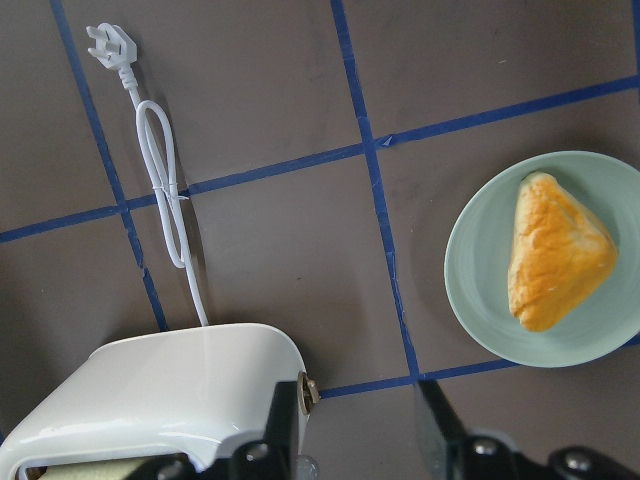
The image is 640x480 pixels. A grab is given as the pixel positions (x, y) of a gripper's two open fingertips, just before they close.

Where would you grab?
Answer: [[156, 221], [194, 217]]

